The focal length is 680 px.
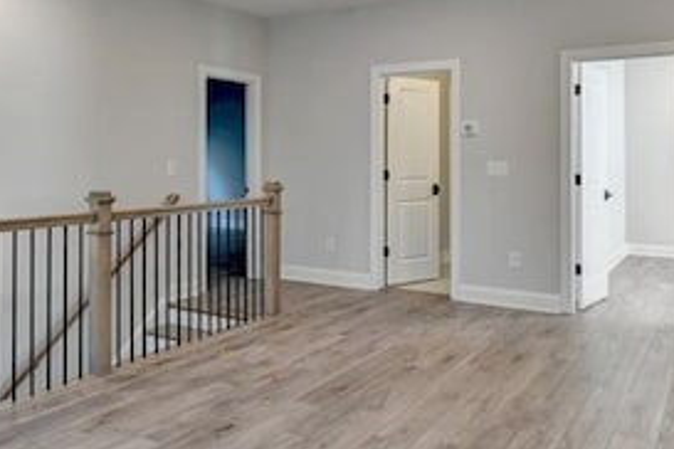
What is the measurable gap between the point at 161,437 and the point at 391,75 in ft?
14.4

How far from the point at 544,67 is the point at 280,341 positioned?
10.2 feet

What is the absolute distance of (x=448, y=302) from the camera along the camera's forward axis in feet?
20.5

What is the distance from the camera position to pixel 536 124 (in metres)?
5.86

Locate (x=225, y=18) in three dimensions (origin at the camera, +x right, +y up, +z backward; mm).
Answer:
(-1125, 2059, -6521)

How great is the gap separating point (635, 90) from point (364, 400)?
7258 millimetres

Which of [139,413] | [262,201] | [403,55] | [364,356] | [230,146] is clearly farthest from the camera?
[230,146]

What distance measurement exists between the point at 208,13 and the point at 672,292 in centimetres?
513

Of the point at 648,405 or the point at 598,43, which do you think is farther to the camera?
the point at 598,43

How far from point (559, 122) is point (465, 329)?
6.10 ft

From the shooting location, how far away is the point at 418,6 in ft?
20.6

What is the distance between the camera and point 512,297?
610cm

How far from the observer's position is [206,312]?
219 inches

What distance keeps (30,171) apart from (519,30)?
4.11 m

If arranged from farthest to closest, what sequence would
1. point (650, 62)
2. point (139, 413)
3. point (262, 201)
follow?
1. point (650, 62)
2. point (262, 201)
3. point (139, 413)

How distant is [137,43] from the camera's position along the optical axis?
218 inches

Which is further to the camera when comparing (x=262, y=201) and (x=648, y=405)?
(x=262, y=201)

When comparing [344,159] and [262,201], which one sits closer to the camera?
[262,201]

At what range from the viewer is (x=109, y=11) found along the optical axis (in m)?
5.24

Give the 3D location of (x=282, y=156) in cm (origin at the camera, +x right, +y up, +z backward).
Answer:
(-60, 73, -710)

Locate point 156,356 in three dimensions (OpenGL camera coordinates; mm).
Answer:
(-1166, -824, -4330)

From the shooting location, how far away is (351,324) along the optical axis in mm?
5340

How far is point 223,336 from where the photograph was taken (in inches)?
191
